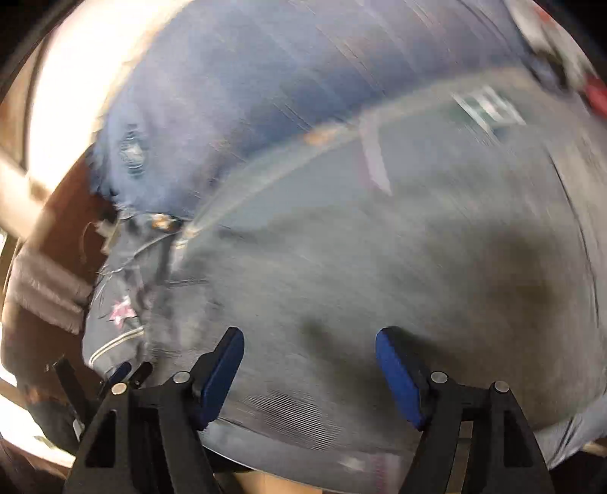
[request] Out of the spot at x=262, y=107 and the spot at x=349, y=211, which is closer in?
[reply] The spot at x=349, y=211.
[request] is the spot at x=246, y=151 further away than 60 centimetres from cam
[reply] Nope.
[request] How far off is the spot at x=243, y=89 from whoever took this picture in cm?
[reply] About 31.4 centimetres.
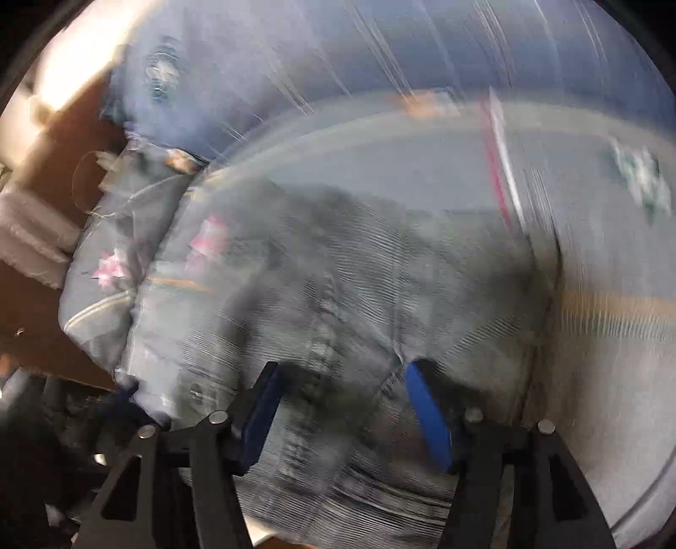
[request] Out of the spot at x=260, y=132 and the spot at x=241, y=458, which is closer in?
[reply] The spot at x=241, y=458.
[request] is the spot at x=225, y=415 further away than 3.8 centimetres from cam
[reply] Yep.
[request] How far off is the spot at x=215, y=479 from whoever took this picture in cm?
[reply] About 4.7 centimetres.
